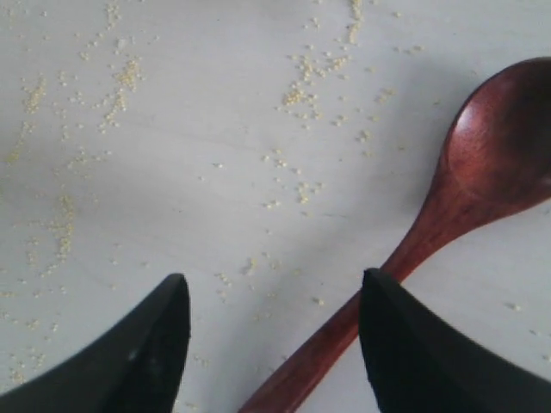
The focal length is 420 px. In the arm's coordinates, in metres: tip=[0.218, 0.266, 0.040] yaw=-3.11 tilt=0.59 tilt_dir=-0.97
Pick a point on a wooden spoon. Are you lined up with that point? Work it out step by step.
Wooden spoon: at (492, 174)
Going straight down, the gripper lands at: (310, 287)
Error right in the picture ≈ 0.063 m
Error up in the picture ≈ 0.041 m
Picture right, in the arm's axes = (cos(yaw), sin(yaw)) = (cos(-3.11), sin(-3.11)) = (-1.000, -0.032)
Picture up, in the arm's axes = (-sin(yaw), cos(yaw)) = (0.032, -1.000)
Move = error right × picture right + error up × picture up = 0.063 × (-1.000, -0.032) + 0.041 × (0.032, -1.000) = (-0.062, -0.043) m
Target = tip + move = (0.218, 0.266) + (-0.062, -0.043) = (0.156, 0.223) m
Distance to move = √((-0.062)² + (-0.043)²) = 0.075 m
Lined up (within 0.02 m)? 0.075 ≥ 0.02, so no
